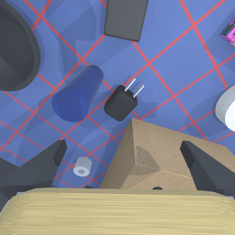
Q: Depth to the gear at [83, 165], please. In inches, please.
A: Somewhere near 8.9in.
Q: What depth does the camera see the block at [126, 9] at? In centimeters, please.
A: Estimated at 9.9cm.
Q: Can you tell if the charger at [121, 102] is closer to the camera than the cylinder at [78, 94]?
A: Nope.
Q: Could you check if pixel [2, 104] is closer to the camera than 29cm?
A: Yep.
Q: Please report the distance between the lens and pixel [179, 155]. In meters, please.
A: Approximately 0.155m.
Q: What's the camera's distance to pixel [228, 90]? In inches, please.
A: Its depth is about 6.4in.
